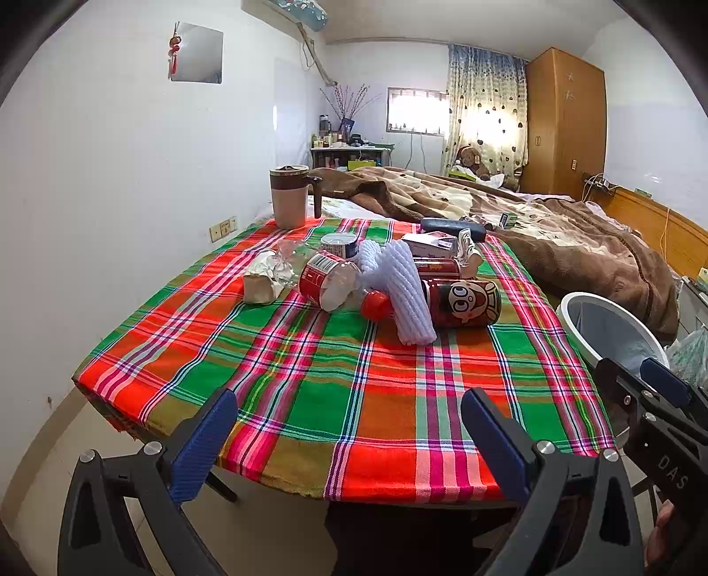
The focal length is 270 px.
Give a pixel on a red cap, and its distance along the optical axis in cm. Answer: [376, 305], 26.5 centimeters
What's the depth of pixel [475, 418] in this frame in cm? Just the number. Answer: 9.1
Is a crumpled paper wad in the frame? Answer yes or no. Answer: yes
Range to the red cartoon can in cm? Just the number. Answer: 25.8
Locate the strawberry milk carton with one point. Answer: not in this picture
